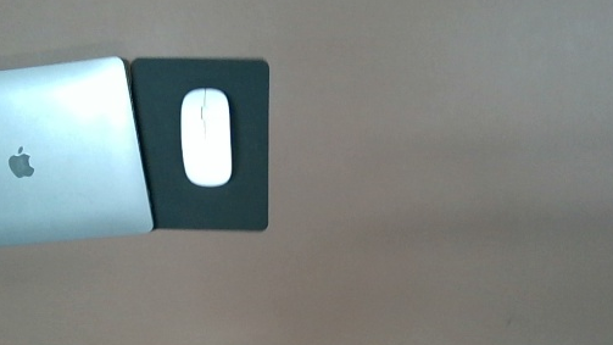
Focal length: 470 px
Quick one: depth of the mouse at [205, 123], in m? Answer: 0.560 m.
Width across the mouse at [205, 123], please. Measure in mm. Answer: 57 mm.
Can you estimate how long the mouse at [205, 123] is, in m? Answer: 0.117 m.
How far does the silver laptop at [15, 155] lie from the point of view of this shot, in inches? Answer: 22.7 in.
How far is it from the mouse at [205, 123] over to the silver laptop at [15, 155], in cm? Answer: 24.1 cm.
